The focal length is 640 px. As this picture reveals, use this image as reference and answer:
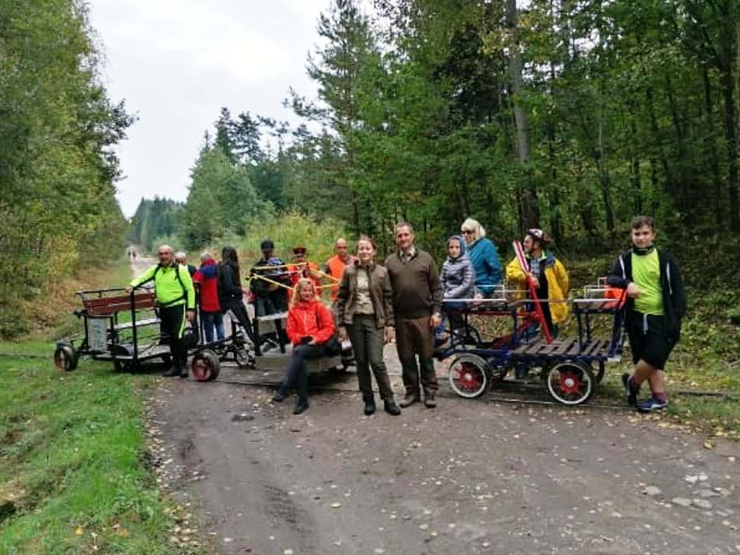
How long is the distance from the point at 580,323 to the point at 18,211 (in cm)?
1834

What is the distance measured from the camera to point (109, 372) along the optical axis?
10881 mm

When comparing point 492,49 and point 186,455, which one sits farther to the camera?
point 492,49

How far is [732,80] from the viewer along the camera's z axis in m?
10.9

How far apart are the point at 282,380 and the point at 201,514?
4379 millimetres

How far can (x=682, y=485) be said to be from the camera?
5191 millimetres

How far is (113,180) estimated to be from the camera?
105ft

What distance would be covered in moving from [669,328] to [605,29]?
672 cm

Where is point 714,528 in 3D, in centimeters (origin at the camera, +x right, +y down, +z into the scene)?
(245, 178, 451)

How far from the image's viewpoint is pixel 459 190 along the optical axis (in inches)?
643

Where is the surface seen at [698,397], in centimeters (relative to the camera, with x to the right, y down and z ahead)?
(392, 143, 757)

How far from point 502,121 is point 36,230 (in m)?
15.0

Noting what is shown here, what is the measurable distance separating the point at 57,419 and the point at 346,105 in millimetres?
17078

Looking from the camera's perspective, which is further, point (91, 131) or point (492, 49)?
point (91, 131)

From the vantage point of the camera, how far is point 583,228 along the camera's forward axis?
19.5m

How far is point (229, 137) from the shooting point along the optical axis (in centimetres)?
7993

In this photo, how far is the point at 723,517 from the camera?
4671mm

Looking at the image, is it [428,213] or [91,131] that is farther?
[91,131]

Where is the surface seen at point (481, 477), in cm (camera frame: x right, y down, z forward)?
(96, 171, 546)

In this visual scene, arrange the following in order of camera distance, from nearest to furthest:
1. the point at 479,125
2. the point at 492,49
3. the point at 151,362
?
the point at 151,362 < the point at 492,49 < the point at 479,125

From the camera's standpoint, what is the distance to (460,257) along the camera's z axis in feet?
25.9

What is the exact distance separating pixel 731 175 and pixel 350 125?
1308 cm

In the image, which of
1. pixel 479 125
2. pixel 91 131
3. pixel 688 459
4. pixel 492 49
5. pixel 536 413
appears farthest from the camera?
pixel 91 131
